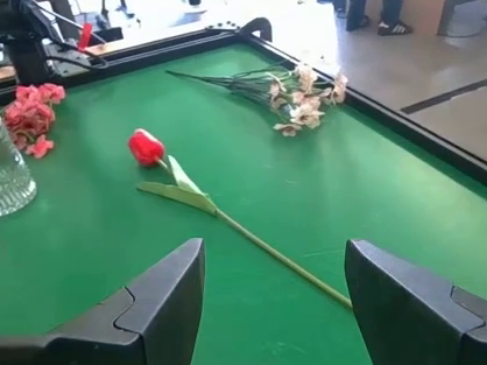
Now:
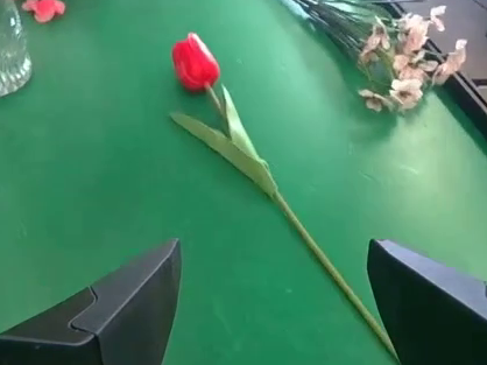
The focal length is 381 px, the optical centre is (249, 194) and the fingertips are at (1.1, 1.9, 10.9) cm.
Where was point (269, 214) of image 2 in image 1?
[218, 227]
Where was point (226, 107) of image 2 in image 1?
[172, 167]
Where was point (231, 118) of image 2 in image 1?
[176, 173]
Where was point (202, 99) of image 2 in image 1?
[156, 168]
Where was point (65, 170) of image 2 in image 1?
[70, 241]
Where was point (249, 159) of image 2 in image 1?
[193, 194]
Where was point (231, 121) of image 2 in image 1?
[176, 175]
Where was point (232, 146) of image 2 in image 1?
[180, 190]
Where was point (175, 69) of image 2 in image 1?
[133, 155]
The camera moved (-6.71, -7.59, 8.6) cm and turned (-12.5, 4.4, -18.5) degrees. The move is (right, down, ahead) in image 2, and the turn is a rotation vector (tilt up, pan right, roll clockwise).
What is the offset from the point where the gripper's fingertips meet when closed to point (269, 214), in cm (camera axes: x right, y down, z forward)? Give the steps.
Match in image 1: (218, 227)
Lens distortion: small
With the camera's turn undone = (218, 227) rotated by (12.5, -4.4, 18.5) degrees = (193, 128)
Disparity in y = 128 - 214 = -86 px
Pixels from centre = 128 - 194 = -66 px
Depth = (focal length × move down - pixels from centre × move ahead) / disparity = (381 × (-7.59) - (-66) × 8.6) / (-86) = (-2891.79 - (-567.6)) / (-86) = -2324.19 / (-86) = 27.0 cm
Right of the camera = (x - centre x) × depth / focal length = (269 - 249) × 27.0 / 381 = 1.4 cm
Down from the camera = (y - centre y) × depth / focal length = (214 - 194) × 27.0 / 381 = 1.4 cm
Offset = (right, down, depth) - fingertips = (1.4, 1.4, 27.0) - (1.1, 1.9, 10.9) = (0.3, -0.5, 16.1) cm
Between the fingers? no
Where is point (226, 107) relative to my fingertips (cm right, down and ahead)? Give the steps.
Match in image 1: (172, 167)
Lens distortion: small
With the camera's turn undone = (172, 167) rotated by (12.5, -4.4, 18.5) degrees = (164, 51)
Disparity in x = 164 - 226 = -62 px
Pixels from centre = 164 - 249 = -85 px
Depth = (focal length × move right - pixels from centre × move ahead) / disparity = (381 × (-6.71) - (-85) × 8.6) / (-62) = (-2556.51 - (-731)) / (-62) = -1825.51 / (-62) = 29.4 cm
Right of the camera = (x - centre x) × depth / focal length = (226 - 249) × 29.4 / 381 = -1.8 cm
Down from the camera = (y - centre y) × depth / focal length = (107 - 194) × 29.4 / 381 = -6.7 cm
Offset = (right, down, depth) - fingertips = (-1.8, -6.7, 29.4) - (1.1, 1.9, 10.9) = (-2.9, -8.6, 18.5) cm
Between the fingers? no
